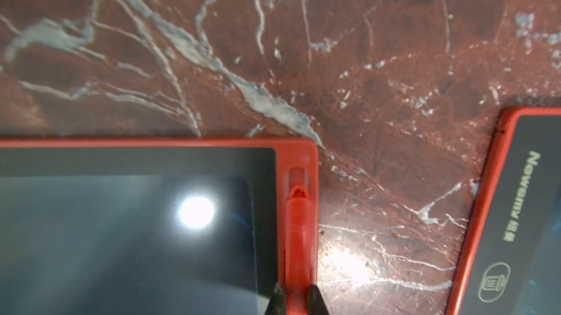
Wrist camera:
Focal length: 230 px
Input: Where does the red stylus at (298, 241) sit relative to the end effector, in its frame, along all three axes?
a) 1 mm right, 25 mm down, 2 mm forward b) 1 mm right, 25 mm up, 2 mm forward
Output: b
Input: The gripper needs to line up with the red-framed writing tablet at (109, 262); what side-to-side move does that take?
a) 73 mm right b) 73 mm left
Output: b
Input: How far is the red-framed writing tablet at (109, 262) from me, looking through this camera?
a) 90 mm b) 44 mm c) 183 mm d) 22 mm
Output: a
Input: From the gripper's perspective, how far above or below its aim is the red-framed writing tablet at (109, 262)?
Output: 16 mm up.
